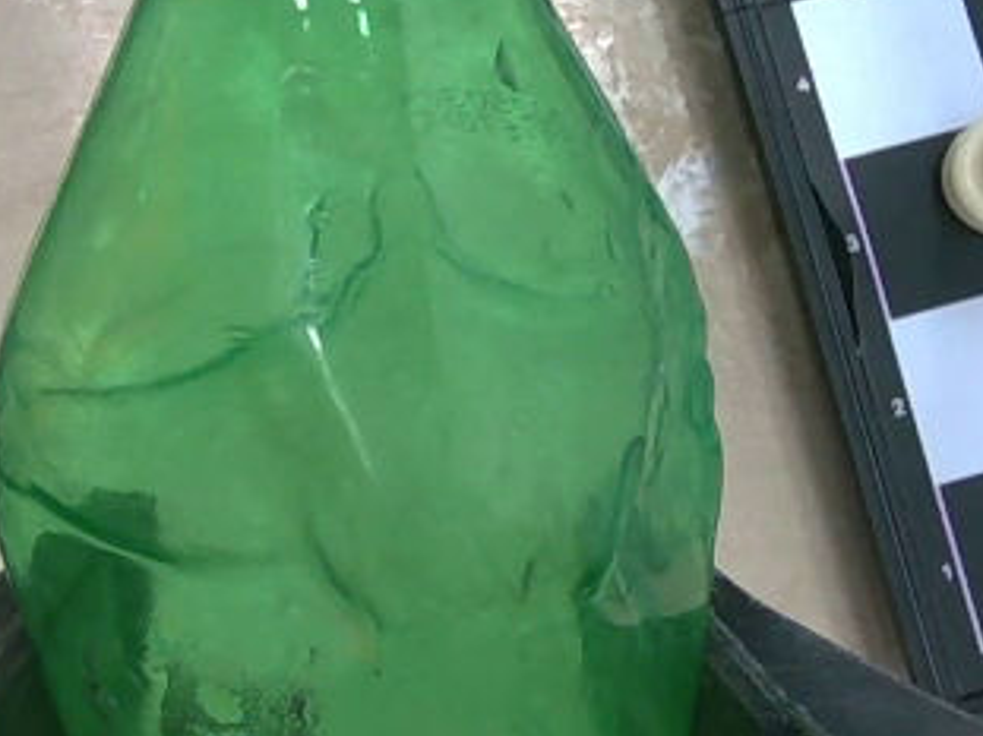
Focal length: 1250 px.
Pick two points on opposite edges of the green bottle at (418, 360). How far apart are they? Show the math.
Physical span ≈ 5.2 cm
Edge pixels: (1, 360), (706, 360)
Apparent span = 706 - 1 = 705 px
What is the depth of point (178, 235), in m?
0.08
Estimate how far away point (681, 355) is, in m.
0.09
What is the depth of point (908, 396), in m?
0.26
